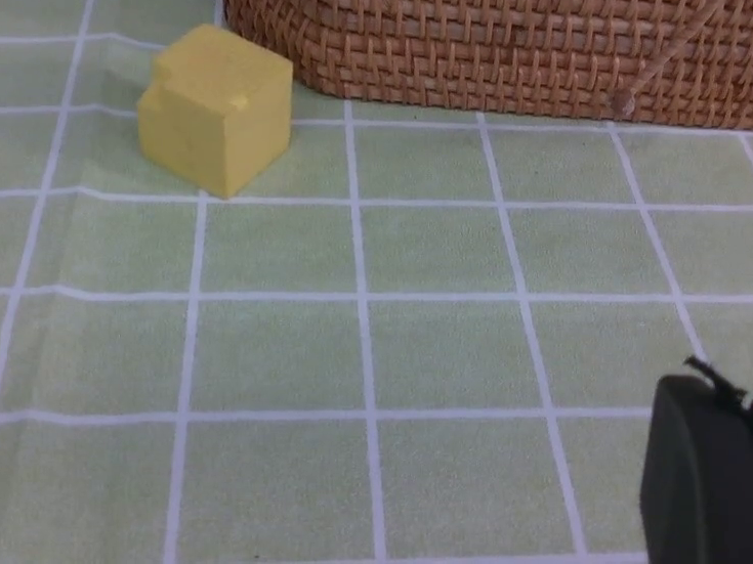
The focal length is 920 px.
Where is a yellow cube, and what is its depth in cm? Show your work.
Location: (216, 105)
Endpoints: (150, 79), (288, 145)
Size in pixels = √((288 − 150)² + (145 − 79)²) = 153 px
Physical size ≈ 4.8 cm
Depth = focal length × physical size / size in pixels = 920 × 4.8 / 153 = 28.9 cm
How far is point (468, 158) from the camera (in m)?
0.32
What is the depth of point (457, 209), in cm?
29.8
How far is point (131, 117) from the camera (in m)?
0.31
